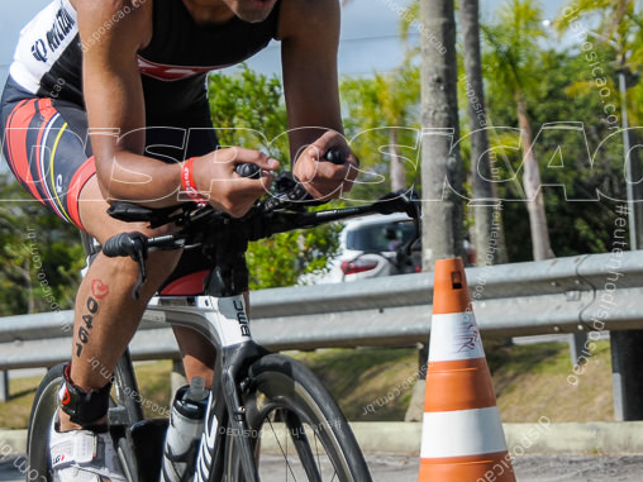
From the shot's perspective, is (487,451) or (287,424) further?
(487,451)

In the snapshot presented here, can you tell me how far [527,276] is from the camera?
743cm

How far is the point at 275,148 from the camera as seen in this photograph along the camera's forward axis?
552 cm

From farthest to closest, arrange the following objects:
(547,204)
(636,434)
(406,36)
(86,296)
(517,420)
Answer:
(547,204) → (406,36) → (517,420) → (636,434) → (86,296)

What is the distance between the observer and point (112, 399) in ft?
12.4

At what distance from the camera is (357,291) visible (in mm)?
8170

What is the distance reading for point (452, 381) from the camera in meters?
3.89

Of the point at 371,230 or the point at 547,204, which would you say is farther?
the point at 547,204

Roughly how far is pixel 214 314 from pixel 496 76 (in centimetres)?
2260

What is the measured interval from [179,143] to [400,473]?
3700 millimetres

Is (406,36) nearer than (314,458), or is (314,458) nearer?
(314,458)

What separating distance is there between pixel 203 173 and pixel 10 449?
261 inches

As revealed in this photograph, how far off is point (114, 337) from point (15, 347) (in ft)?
21.6

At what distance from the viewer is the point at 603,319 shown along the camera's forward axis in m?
7.12

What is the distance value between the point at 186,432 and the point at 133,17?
1030 millimetres

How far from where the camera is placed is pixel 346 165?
116 inches

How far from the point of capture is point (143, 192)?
3029mm

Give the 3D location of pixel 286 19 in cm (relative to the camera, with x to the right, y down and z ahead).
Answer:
(-9, -55, 334)

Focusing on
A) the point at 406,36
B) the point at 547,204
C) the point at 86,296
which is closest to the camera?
the point at 86,296

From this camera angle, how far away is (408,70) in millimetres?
31589

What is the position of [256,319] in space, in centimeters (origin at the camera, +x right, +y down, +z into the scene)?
(-43, 51, 885)

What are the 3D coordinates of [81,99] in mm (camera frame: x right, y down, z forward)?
(-682, -403, 3827)

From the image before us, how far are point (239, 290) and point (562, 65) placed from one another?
36.1 meters
